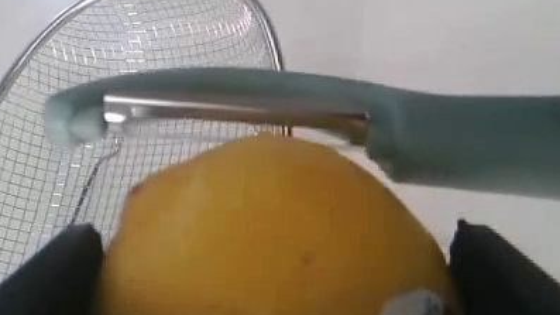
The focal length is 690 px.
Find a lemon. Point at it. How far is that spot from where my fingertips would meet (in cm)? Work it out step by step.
Where the fingertips would meet: at (278, 274), depth: about 12.0 cm
Lemon: at (274, 297), depth: about 9.1 cm
Ahead = object depth - fingertip depth = 9.1 - 12.0 = -2.9 cm
Right of the fingertips: about -0.1 cm
Down from the fingertips: about -0.5 cm
Total distance = sqrt(ahead^2 + right^2 + down^2) = sqrt((-2.9)^2 + (-0.1)^2 + (-0.5)^2) = 2.9 cm
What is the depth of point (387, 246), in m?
0.098
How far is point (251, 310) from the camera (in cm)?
9.1
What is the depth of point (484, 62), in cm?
33.3
